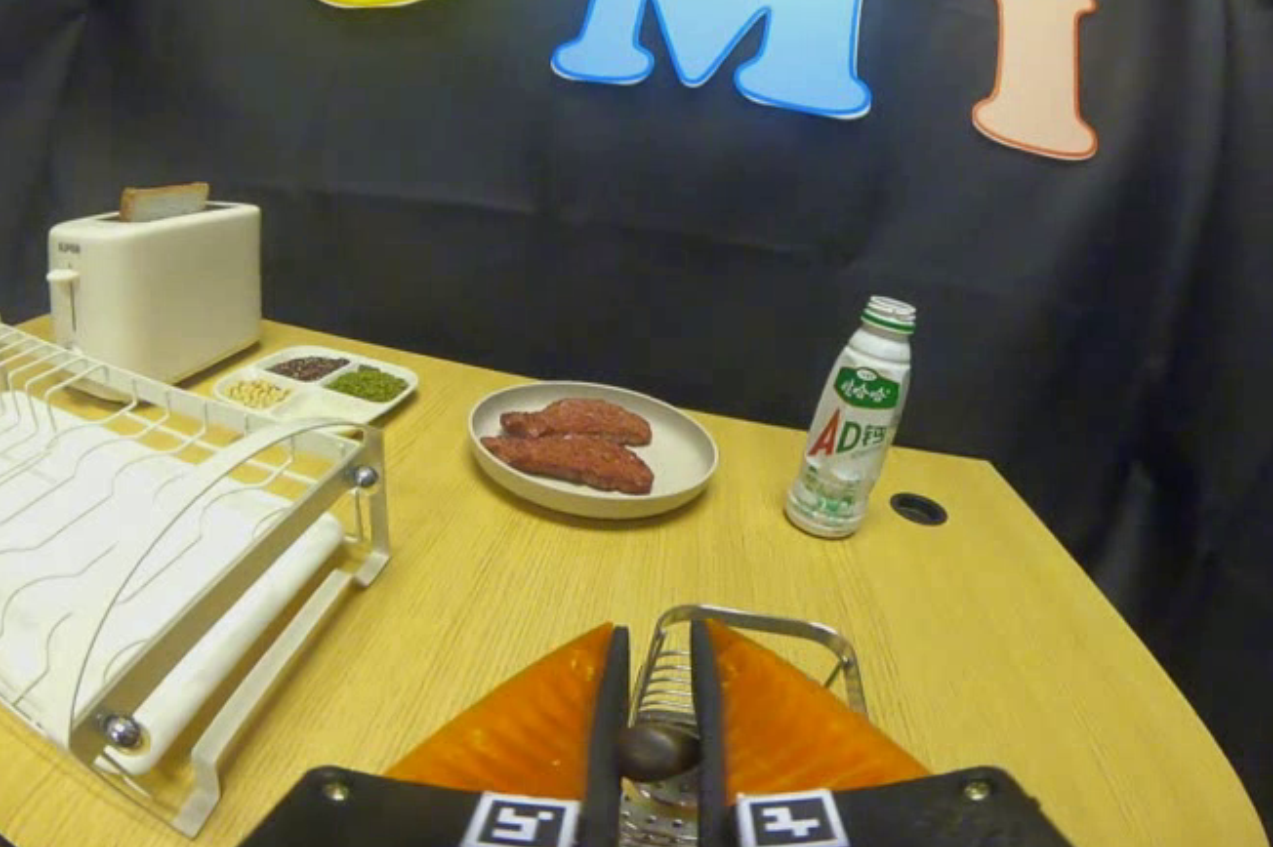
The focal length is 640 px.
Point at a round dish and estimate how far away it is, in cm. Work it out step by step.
Location: (680, 453)
Edges: (469, 425), (710, 474)
Size in the image = √((710 - 469)² + (474 - 425)²) = 246 px
Real size ≈ 20.6 cm
Depth = focal length · real size / size in the image = 640 · 20.6 / 246 = 53.6 cm
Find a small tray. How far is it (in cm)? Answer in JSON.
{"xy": [315, 399], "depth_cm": 49.4}
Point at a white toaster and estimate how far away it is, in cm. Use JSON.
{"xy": [151, 278], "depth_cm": 39.5}
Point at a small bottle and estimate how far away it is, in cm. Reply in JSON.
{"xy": [871, 369], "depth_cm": 42.2}
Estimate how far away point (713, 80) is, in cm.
61.8
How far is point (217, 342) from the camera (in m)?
0.508
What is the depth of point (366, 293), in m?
0.702
